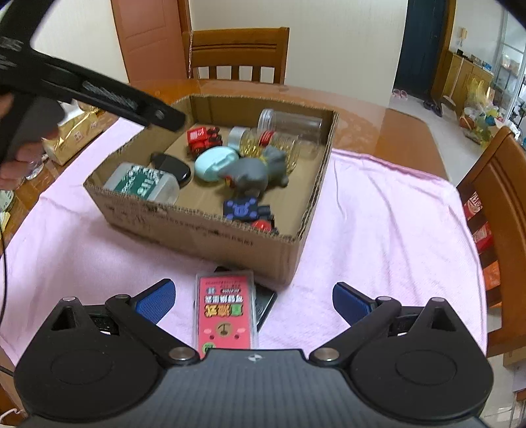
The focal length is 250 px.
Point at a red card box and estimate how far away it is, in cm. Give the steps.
Position in the image: (225, 313)
Endpoints: (195, 313), (255, 311)
Span in the image = sqrt((255 - 195)^2 + (313 - 311)^2) = 60 px
Actual span: about 5.3 cm
Distance = focal length * actual span / span in the image = 250 * 5.3 / 60 = 22.1 cm
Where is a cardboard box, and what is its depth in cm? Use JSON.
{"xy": [210, 227], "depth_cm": 19.9}
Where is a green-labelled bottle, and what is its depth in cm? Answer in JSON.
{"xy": [144, 184], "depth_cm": 25.4}
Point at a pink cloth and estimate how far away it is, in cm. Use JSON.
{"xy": [388, 223], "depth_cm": 27.5}
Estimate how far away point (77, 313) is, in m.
0.07
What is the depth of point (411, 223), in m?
0.27
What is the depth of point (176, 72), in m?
1.80
